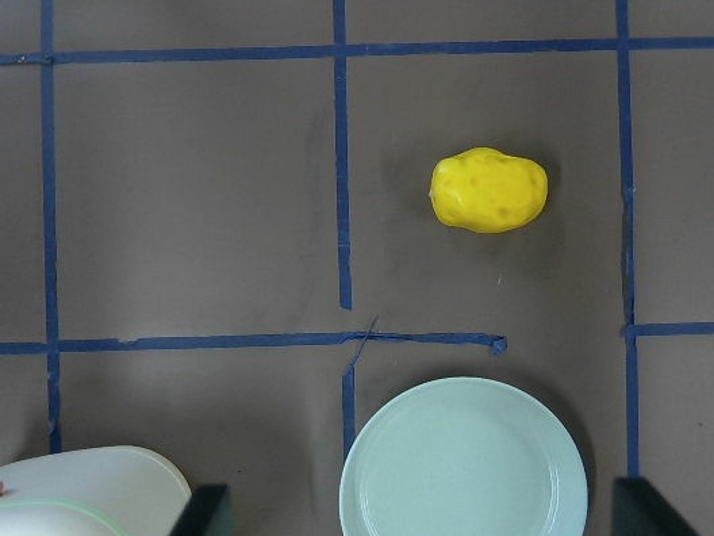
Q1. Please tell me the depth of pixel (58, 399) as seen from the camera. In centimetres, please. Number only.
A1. 53.3

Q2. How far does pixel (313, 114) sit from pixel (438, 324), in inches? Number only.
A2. 8.0

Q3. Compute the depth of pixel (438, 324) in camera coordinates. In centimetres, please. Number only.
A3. 52.7

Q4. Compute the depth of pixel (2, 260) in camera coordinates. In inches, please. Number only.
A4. 20.9

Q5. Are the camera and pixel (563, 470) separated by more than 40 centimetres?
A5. yes

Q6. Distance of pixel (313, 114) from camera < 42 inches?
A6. yes

